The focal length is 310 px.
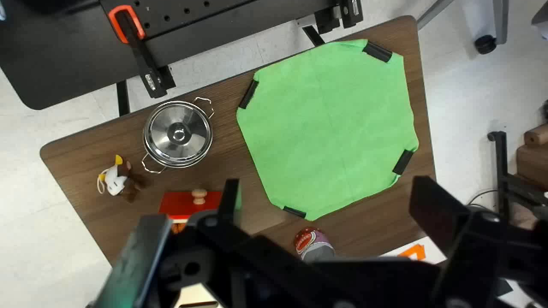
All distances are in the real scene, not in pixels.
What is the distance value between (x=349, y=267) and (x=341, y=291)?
22 mm

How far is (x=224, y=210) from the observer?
4.88 inches

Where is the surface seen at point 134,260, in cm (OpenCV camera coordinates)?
(-4.1, 3.1, 9.2)

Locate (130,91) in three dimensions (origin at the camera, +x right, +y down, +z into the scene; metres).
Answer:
(-0.514, -0.226, 1.121)

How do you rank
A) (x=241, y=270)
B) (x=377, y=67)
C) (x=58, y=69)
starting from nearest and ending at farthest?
(x=241, y=270)
(x=58, y=69)
(x=377, y=67)

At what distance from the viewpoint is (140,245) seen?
0.324 ft

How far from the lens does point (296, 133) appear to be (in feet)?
1.78

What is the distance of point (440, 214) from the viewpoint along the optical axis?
0.13 metres

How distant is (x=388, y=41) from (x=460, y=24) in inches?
42.53

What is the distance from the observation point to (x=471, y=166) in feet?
5.23

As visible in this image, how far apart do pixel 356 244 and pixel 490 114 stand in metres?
1.29

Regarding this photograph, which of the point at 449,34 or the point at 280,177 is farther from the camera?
the point at 449,34

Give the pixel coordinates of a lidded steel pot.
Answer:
(177,134)

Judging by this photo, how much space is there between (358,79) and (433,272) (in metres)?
0.48

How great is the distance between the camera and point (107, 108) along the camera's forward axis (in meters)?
1.16

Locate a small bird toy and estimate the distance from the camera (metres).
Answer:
(116, 180), 0.478 metres

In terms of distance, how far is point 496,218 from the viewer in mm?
114

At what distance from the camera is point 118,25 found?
1.358 ft
